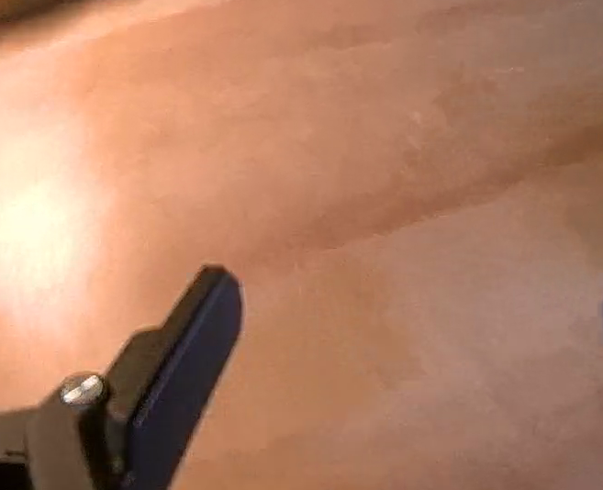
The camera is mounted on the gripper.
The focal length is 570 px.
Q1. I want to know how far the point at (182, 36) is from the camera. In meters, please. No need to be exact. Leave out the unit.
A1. 0.36

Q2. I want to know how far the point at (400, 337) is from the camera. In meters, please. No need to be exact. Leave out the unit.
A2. 0.25

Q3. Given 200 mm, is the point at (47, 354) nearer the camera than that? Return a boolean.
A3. false

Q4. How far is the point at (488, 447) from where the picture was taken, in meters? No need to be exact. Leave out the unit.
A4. 0.22

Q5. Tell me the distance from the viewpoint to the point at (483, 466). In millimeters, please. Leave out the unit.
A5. 214

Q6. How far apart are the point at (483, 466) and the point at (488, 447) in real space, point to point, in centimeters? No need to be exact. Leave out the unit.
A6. 1

